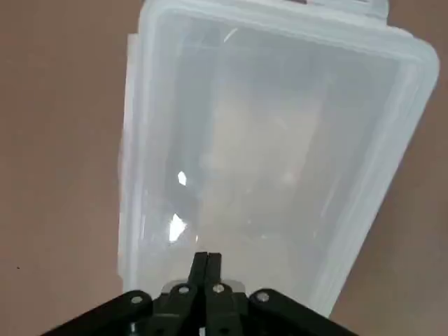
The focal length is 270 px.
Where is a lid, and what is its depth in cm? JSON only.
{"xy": [274, 113], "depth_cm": 26.1}
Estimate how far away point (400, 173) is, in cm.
28.2
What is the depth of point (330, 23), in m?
0.14
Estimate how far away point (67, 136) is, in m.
0.28
